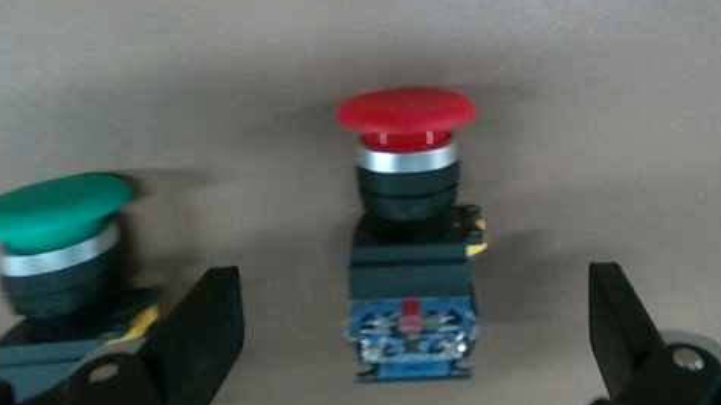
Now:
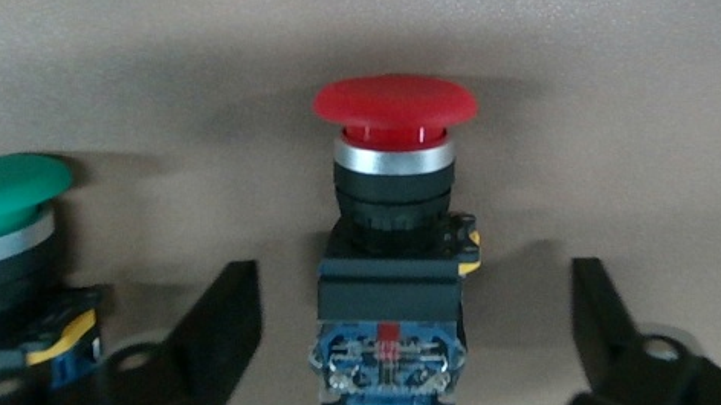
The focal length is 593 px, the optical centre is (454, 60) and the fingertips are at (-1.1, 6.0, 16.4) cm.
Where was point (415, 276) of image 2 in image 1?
[430, 259]
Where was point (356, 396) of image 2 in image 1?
[386, 365]
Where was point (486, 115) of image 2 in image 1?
[485, 118]
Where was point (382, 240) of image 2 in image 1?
[400, 229]
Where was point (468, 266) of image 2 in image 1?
[475, 248]
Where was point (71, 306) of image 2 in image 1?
[136, 302]
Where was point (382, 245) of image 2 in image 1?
[401, 233]
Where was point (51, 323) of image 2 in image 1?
[121, 316]
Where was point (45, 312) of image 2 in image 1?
[116, 307]
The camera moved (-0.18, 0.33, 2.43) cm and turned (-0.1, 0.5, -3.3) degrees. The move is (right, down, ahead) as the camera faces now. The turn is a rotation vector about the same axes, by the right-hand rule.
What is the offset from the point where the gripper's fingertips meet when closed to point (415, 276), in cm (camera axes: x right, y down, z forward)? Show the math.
Match in image 1: (430, 259)
Lens distortion: small
Corrected for the turn = (430, 259) rotated by (0.1, -0.5, 3.3) degrees = (413, 256)
Disparity in y = 256 - 276 = -20 px
Pixels from centre = 256 - 60 = 196 px
Depth = (focal length · move down - pixels from centre · move ahead) / disparity = (593 · 0.33 - 196 · 2.43) / (-20) = (195.69 - 476.28) / (-20) = -280.59 / (-20) = 14.0 cm
Right of the camera = (x - centre x) · depth / focal length = (415 - 454) · 14.0 / 593 = -0.9 cm
Down from the camera = (y - centre y) · depth / focal length = (276 - 60) · 14.0 / 593 = 5.1 cm
Offset = (right, down, depth) - fingertips = (-0.9, 5.1, 14.0) - (-1.1, 6.0, 16.4) = (0.2, -0.9, -2.4) cm
If I closed now, would that point be between the fingertips? maybe
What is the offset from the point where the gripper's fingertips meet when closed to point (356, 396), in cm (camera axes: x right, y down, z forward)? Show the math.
Match in image 1: (386, 365)
Lens distortion: small
Corrected for the turn = (386, 365) rotated by (0.1, -0.5, 3.3) degrees = (363, 359)
Disparity in y = 359 - 396 = -37 px
Pixels from centre = 359 - 60 = 299 px
Depth = (focal length · move down - pixels from centre · move ahead) / disparity = (593 · 0.33 - 299 · 2.43) / (-37) = (195.69 - 726.57) / (-37) = -530.88 / (-37) = 14.3 cm
Right of the camera = (x - centre x) · depth / focal length = (356 - 454) · 14.3 / 593 = -2.4 cm
Down from the camera = (y - centre y) · depth / focal length = (396 - 60) · 14.3 / 593 = 8.1 cm
Offset = (right, down, depth) - fingertips = (-2.4, 8.1, 14.3) - (-1.1, 6.0, 16.4) = (-1.3, 2.1, -2.1) cm
If I closed now, would that point be between the fingertips? no
